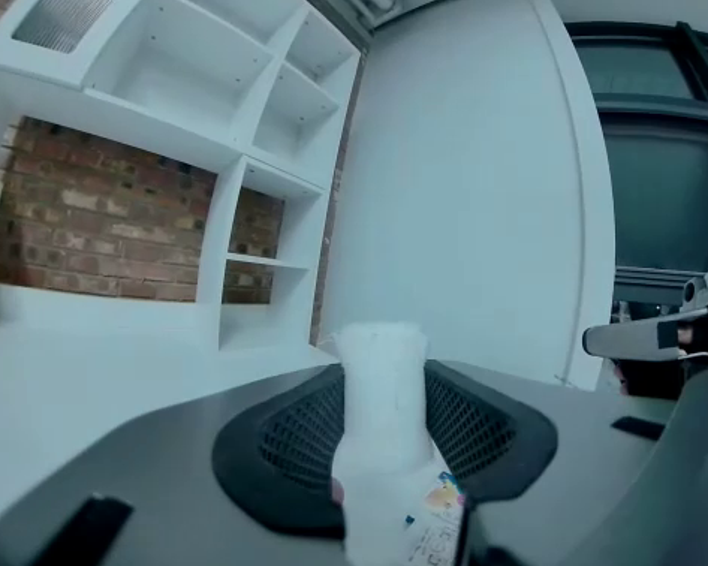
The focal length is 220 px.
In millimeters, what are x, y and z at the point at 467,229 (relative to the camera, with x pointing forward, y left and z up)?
(684, -381, 175)

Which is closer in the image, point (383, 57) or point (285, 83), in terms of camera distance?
point (285, 83)

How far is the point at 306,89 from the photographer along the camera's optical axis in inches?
22.55

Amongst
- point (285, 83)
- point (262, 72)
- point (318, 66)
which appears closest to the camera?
point (262, 72)

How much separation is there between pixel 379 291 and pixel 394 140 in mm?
685

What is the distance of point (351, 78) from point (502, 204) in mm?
729

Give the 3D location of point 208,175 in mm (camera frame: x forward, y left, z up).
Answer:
(654, 502, 350)

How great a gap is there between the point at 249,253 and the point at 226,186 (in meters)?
0.331

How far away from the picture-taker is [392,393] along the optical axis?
0.284 ft

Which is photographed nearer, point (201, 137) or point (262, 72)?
point (201, 137)

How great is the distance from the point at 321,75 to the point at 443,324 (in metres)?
1.151

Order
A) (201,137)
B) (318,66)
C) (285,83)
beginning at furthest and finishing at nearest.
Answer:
(318,66) > (285,83) > (201,137)

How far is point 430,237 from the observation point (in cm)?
77.4

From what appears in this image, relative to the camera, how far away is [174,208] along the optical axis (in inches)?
23.68

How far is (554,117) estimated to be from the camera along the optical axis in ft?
1.518

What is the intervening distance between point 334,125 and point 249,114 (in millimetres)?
304

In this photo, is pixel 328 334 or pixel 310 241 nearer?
pixel 310 241

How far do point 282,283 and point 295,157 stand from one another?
1.605 ft

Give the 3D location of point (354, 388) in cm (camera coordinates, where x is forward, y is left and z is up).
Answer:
(9.0, 0.0, -4.4)

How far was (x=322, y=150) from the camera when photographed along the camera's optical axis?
69.8 centimetres

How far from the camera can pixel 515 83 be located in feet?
1.739

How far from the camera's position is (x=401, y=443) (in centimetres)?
8.6

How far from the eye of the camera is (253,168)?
0.524 metres
